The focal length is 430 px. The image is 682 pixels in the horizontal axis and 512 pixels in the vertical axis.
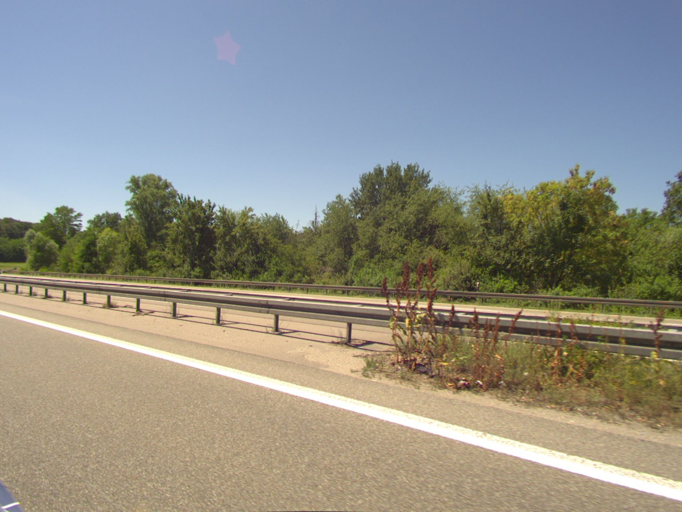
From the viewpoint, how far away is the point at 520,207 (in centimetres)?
2828

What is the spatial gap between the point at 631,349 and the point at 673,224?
204 ft

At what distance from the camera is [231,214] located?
44.6 meters

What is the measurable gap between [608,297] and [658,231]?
25.3 metres

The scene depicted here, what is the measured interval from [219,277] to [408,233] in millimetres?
24760

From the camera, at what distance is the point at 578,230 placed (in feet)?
86.8

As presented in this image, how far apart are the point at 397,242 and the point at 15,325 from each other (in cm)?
4753

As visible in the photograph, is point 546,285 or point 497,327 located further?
point 546,285

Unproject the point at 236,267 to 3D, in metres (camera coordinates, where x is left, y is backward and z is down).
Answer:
(10.97, -43.95, 1.18)

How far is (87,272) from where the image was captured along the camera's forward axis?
71320mm

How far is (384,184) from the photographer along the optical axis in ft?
204

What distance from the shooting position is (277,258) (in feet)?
135

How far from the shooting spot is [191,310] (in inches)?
544

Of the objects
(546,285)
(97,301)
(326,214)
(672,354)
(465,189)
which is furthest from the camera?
(326,214)

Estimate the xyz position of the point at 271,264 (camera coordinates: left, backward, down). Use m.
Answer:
(6.80, -41.16, 0.81)

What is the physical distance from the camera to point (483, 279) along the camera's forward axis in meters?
28.7

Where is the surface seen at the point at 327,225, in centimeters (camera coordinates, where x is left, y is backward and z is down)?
(236, -6935, -480)

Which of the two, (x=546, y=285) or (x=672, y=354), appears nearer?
(x=672, y=354)

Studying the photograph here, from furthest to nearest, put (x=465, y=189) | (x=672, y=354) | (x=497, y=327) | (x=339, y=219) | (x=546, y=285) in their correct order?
(x=339, y=219)
(x=465, y=189)
(x=546, y=285)
(x=497, y=327)
(x=672, y=354)

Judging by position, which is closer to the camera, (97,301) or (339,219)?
(97,301)

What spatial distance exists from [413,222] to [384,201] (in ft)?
23.5

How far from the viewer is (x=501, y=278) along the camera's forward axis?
2818cm

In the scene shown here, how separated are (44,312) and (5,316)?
1311 mm
